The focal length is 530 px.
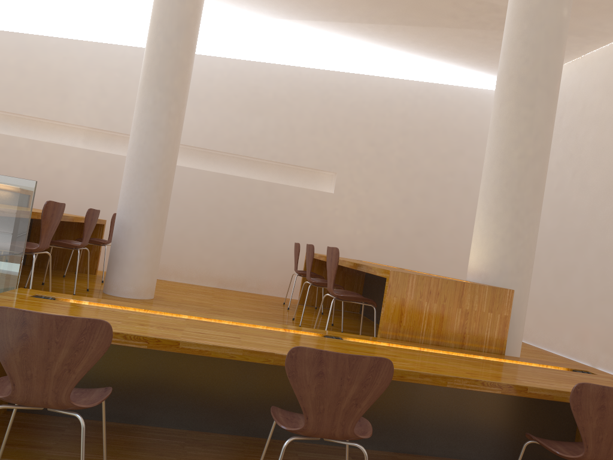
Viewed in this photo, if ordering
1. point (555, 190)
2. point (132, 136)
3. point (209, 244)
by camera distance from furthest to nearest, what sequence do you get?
point (209, 244), point (555, 190), point (132, 136)

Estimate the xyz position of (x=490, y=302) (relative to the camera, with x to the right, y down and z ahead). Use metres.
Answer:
(1.06, 0.42, 3.07)

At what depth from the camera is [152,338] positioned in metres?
2.03

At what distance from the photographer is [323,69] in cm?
665

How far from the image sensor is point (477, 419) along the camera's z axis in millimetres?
2992

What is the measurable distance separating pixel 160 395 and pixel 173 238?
12.5 ft

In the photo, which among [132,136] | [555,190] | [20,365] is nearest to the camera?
[20,365]

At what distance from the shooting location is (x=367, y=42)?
6443mm

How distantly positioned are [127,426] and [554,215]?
4909 millimetres

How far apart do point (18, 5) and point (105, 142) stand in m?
1.83

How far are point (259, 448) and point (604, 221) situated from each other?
4.02 meters

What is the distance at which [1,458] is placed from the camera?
84.1 inches

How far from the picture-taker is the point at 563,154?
5.83 metres

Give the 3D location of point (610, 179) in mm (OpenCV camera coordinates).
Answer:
(2878, -478, 5019)

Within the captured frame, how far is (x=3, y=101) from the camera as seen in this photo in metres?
6.09

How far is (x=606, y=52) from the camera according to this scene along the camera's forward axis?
17.7ft

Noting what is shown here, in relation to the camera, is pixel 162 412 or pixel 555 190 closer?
pixel 162 412

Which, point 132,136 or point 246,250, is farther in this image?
point 246,250

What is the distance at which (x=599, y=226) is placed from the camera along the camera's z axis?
507 cm

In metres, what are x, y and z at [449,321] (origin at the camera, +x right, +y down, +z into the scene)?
(0.82, 0.52, 3.03)

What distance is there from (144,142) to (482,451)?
11.2 ft

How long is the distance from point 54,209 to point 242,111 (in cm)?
357
